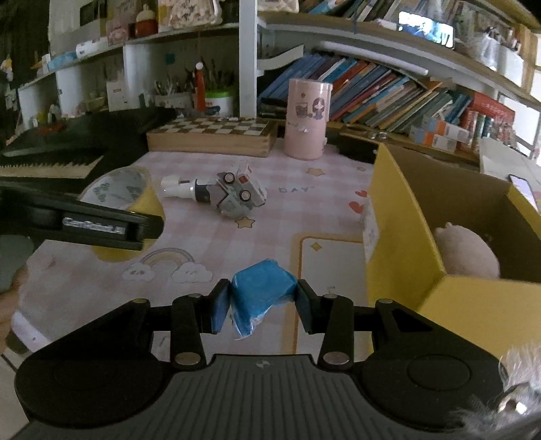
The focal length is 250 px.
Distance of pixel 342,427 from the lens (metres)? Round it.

0.03 metres.

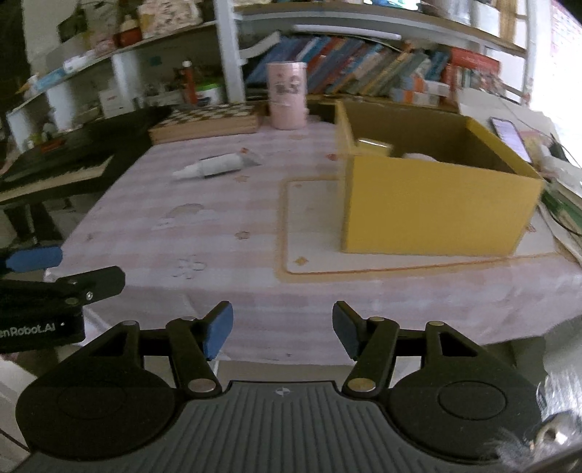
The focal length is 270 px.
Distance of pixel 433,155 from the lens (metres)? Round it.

0.40 metres.

